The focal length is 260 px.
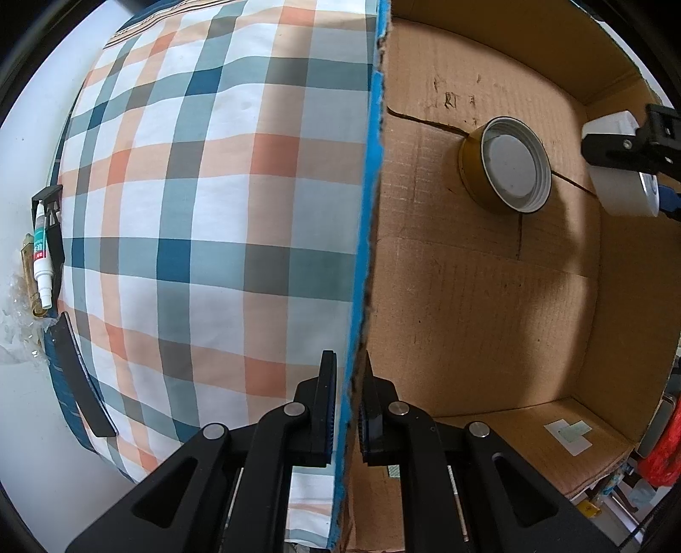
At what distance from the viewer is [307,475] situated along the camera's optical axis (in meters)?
0.18

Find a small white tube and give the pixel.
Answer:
[43,264]

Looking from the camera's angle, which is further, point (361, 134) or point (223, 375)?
point (223, 375)

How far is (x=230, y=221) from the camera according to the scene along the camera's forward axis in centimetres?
15.3

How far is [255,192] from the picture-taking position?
0.15m

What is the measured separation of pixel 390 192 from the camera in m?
0.15

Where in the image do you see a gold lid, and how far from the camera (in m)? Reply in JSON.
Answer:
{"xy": [506, 169], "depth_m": 0.130}

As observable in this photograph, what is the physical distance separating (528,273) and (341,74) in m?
0.20

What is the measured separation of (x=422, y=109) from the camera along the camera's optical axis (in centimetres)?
14.2

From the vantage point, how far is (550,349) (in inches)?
6.46

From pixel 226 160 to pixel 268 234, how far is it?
61 millimetres

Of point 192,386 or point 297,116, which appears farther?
point 192,386

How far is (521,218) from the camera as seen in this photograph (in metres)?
0.15

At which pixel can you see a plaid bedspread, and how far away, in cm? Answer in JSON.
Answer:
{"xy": [191, 212], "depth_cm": 15.1}

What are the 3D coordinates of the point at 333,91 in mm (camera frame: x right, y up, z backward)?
(-6, 134, -141)

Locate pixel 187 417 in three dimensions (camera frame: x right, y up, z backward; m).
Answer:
(-0.130, -0.109, -0.172)

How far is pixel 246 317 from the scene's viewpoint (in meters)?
0.16

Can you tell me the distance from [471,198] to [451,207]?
0.02 meters

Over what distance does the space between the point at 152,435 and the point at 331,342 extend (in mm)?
214
